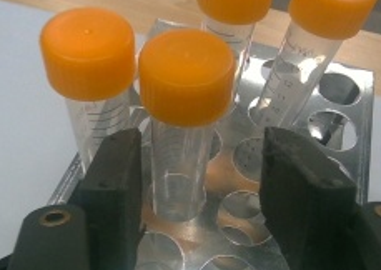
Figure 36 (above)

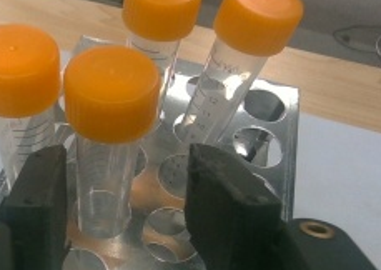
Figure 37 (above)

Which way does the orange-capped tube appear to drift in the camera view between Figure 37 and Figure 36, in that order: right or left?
right
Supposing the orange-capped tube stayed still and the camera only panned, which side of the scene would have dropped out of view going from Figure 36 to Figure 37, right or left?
left
